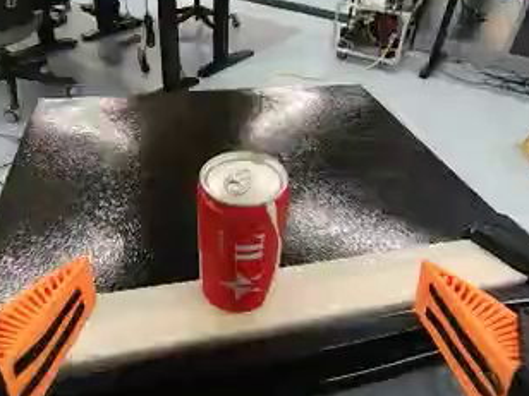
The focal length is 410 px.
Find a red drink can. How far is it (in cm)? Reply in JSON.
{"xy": [244, 235], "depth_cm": 24.5}
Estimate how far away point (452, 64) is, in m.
3.21
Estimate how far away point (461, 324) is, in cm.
14.4
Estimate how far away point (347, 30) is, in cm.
306.5
